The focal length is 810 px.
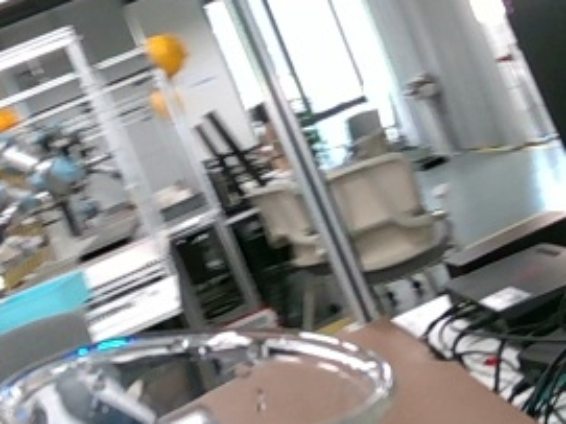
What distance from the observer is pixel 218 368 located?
0.443ft

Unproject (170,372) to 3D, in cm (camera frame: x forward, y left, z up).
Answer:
(13.2, 1.8, -2.6)

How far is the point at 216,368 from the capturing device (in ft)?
0.443

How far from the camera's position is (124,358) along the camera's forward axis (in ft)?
0.425

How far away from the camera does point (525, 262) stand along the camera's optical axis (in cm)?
124.3

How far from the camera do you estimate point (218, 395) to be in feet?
0.439

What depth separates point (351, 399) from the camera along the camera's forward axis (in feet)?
0.416

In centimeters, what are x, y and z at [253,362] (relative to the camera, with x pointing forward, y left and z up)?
(13.6, 0.5, -2.5)

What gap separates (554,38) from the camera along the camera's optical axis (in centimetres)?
93.7

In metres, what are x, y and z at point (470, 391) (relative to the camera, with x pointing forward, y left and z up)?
(0.988, -0.231, -0.221)

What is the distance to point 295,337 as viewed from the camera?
138mm

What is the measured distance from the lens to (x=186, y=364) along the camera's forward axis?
134 mm
